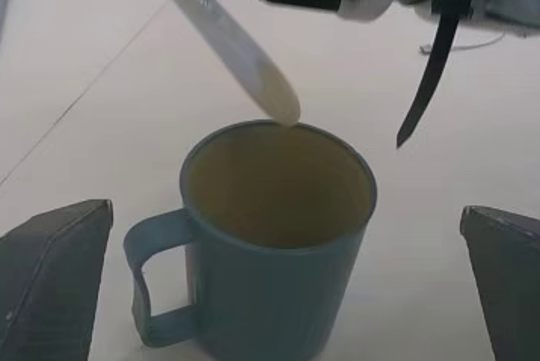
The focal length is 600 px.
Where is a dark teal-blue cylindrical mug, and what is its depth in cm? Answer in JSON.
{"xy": [284, 262], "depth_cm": 22.4}
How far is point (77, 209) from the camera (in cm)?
9.4
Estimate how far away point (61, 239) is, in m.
0.08
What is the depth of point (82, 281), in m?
0.09
